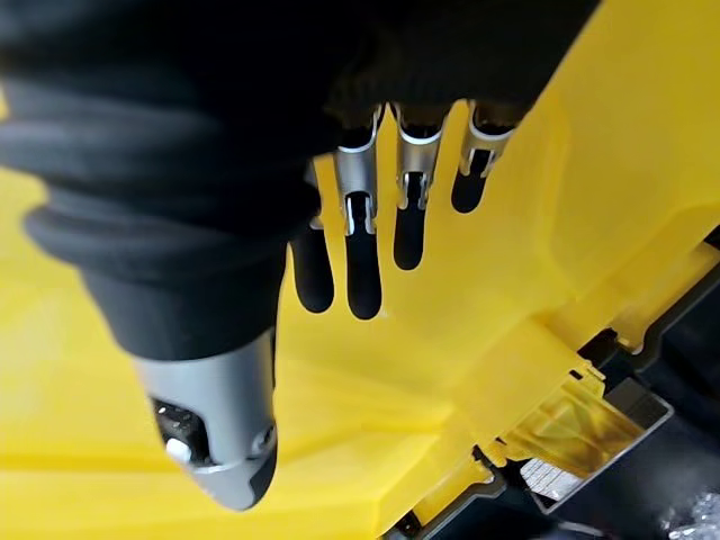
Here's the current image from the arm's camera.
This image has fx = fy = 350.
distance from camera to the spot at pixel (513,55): 2.4 in
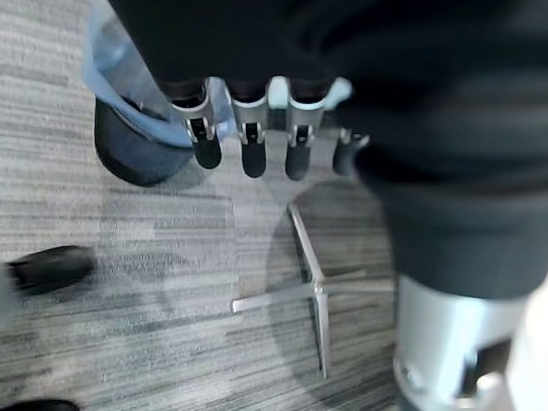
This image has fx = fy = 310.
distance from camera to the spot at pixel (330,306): 32.0 in
